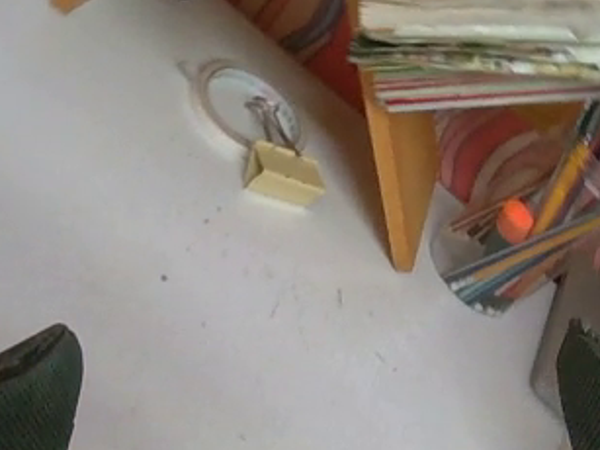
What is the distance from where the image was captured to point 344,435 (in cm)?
43.1

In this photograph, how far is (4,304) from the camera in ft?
1.185

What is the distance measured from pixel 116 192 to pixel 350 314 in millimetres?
166

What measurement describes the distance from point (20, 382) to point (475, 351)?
1.543 feet

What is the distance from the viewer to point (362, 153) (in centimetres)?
62.4

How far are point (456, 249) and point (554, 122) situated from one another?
147 mm

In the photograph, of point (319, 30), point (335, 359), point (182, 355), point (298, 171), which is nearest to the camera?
point (182, 355)

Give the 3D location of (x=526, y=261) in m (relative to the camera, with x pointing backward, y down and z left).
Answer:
(-0.558, 0.027, -0.167)

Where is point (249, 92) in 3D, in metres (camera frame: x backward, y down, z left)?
(-0.572, -0.097, 0.037)

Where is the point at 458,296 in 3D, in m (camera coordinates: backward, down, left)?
(-0.578, 0.054, -0.120)

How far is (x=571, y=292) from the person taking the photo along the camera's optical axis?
670 mm

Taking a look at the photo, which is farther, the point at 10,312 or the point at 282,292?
the point at 282,292

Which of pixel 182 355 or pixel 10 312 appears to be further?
pixel 182 355

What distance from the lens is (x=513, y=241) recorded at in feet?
1.820

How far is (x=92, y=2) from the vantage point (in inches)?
21.18

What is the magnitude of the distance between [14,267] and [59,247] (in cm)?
2.8

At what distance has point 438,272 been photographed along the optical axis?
1.914 feet

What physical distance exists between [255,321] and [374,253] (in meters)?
0.137

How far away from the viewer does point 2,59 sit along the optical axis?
457mm

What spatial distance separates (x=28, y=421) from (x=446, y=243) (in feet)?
1.639

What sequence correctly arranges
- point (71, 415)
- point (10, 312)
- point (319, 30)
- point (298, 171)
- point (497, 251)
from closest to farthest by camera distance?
point (71, 415), point (10, 312), point (298, 171), point (497, 251), point (319, 30)

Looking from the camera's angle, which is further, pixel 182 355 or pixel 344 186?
pixel 344 186

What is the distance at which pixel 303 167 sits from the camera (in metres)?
0.523
